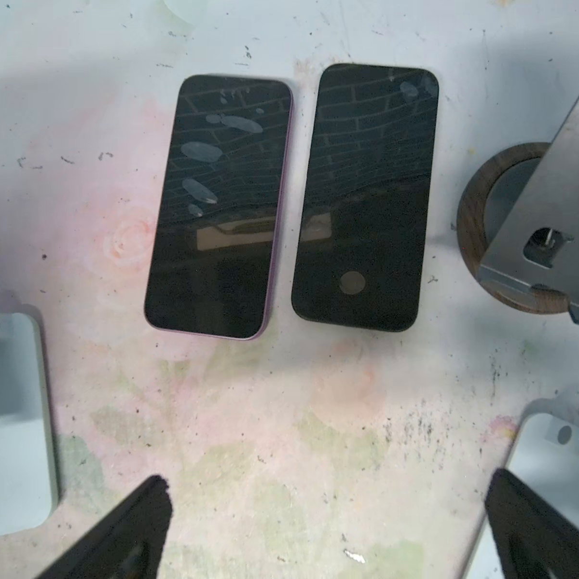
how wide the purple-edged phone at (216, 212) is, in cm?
7 cm

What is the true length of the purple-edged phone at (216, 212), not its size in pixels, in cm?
15 cm

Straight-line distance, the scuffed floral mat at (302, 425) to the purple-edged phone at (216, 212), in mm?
125 mm

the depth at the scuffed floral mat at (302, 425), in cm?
18 cm

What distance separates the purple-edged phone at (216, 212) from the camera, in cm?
19 cm

